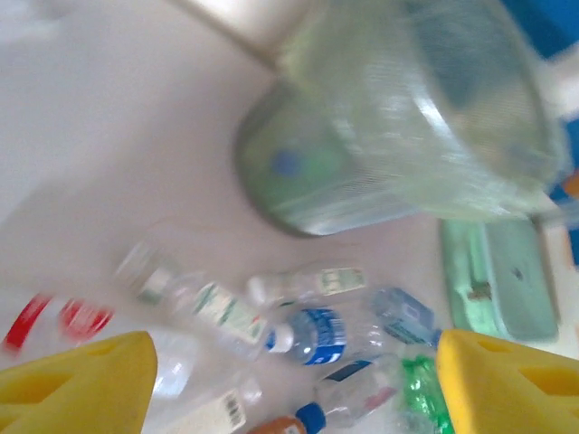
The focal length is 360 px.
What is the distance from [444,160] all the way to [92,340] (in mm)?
305

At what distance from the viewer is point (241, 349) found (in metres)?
0.355

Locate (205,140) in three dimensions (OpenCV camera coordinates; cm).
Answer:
(-10.9, -9.9, 46.2)

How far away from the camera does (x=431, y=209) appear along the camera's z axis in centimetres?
31.8

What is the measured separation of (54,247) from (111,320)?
3.84 inches

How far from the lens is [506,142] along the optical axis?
0.383 meters

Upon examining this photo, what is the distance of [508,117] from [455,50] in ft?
0.351

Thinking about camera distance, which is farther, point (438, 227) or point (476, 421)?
point (438, 227)

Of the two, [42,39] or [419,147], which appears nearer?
[419,147]

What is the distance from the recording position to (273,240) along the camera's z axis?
47.7cm

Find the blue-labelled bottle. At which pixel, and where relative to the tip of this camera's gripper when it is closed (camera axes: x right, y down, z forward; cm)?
[311,336], offset (2.3, 10.1, 30.8)

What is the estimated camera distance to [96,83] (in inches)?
15.72

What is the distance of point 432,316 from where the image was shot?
0.536 metres

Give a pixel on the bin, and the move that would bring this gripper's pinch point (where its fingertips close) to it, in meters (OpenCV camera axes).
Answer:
(407,118), offset (0.082, -0.104, 0.158)

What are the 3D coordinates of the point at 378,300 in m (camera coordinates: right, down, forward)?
(0.128, 0.122, 0.514)

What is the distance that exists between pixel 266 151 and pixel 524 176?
258mm

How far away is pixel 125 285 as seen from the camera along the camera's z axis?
0.342 m

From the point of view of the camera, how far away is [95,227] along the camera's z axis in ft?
1.172

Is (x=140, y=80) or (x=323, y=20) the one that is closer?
(x=323, y=20)
